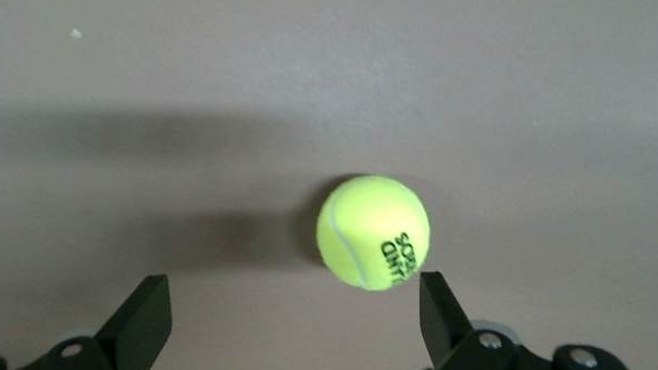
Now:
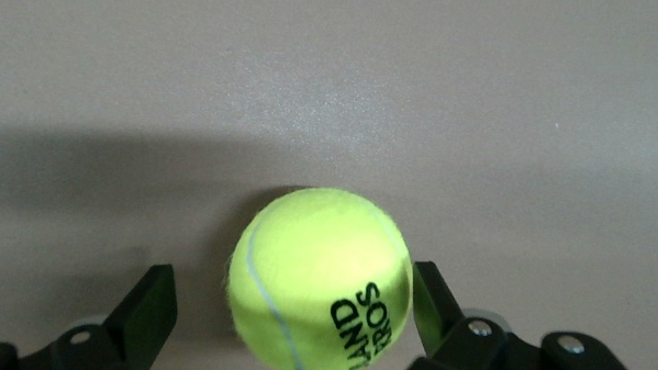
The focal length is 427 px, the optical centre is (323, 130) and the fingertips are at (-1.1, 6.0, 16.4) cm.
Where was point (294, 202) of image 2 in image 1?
[356, 186]
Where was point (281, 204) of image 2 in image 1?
[348, 187]
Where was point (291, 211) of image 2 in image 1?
[354, 191]
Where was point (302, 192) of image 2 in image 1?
[358, 179]
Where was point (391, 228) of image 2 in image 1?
[415, 200]
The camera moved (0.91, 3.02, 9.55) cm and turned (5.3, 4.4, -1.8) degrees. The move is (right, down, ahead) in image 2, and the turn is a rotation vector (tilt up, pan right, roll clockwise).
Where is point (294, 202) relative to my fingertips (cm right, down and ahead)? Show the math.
Match in image 1: (356, 186)
Lens distortion: small
Corrected for the turn = (356, 186) rotated by (-5.3, -4.4, 1.8) degrees = (321, 227)
Disparity in x = 321 - 294 = 27 px
Pixels from centre = 321 - 323 = -2 px
Depth = (focal length * move right - pixels from centre * move ahead) / disparity = (427 * 0.91 - (-2) * 9.55) / 27 = (388.57 - (-19.1)) / 27 = 407.67 / 27 = 15.1 cm
Right of the camera = (x - centre x) * depth / focal length = (294 - 323) * 15.1 / 427 = -1.0 cm
Down from the camera = (y - centre y) * depth / focal length = (202 - 130) * 15.1 / 427 = 2.5 cm
From the fingertips = (right, down, depth) - fingertips = (-1.0, 2.5, 15.1) - (-1.1, 6.0, 16.4) = (0.1, -3.5, -1.3) cm
Would closing now pinch that exact spot? no
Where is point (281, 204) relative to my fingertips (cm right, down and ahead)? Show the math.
Match in image 1: (348, 187)
Lens distortion: small
Corrected for the turn = (348, 187) rotated by (-5.3, -4.4, 1.8) degrees = (313, 228)
Disparity in x = 313 - 281 = 32 px
Pixels from centre = 313 - 323 = -10 px
Depth = (focal length * move right - pixels from centre * move ahead) / disparity = (427 * 0.91 - (-10) * 9.55) / 32 = (388.57 - (-95.5)) / 32 = 484.07 / 32 = 15.1 cm
Right of the camera = (x - centre x) * depth / focal length = (281 - 323) * 15.1 / 427 = -1.5 cm
Down from the camera = (y - centre y) * depth / focal length = (204 - 130) * 15.1 / 427 = 2.6 cm
From the fingertips = (right, down, depth) - fingertips = (-1.5, 2.6, 15.1) - (-1.1, 6.0, 16.4) = (-0.4, -3.4, -1.3) cm
Would closing now pinch that exact spot? no
